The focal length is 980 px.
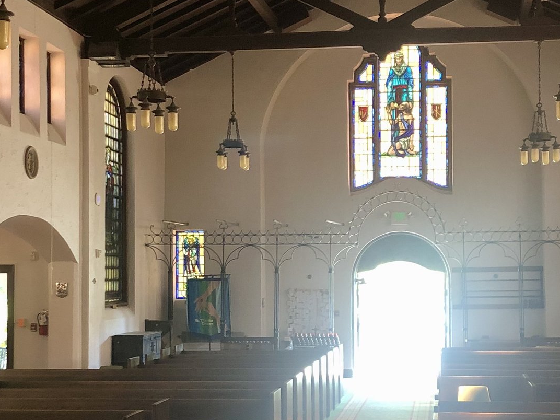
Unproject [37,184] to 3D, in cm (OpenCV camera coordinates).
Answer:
(-306, -32, 1255)

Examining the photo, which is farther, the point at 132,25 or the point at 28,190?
the point at 132,25

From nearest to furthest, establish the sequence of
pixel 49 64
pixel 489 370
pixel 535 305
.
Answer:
1. pixel 489 370
2. pixel 49 64
3. pixel 535 305

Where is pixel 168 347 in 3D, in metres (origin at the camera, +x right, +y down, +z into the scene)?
(-1.93, 2.41, 17.15)

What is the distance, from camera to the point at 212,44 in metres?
13.5

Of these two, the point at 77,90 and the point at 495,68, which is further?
the point at 495,68

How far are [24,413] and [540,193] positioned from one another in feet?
38.6

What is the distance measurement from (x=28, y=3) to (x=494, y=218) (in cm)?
893

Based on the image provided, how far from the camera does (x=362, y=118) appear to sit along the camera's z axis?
1799cm

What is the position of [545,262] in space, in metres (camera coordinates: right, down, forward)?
(4.62, 0.91, 16.82)

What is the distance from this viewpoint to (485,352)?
13120 mm

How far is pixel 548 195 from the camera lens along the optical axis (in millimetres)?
16883

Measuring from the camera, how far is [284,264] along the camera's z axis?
58.6 ft

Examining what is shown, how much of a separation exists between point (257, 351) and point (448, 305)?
4.92 metres

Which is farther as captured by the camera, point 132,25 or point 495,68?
point 495,68

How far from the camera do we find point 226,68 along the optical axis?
1791 cm

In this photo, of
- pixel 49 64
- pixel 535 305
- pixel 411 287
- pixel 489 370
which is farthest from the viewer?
pixel 411 287

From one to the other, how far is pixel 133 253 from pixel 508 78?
7.23 meters

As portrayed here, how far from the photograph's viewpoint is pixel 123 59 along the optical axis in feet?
45.9

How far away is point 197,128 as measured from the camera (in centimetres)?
1804

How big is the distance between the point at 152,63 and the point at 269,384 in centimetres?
375

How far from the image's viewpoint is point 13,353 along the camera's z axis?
48.8ft

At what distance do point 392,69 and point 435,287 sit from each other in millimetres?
5771
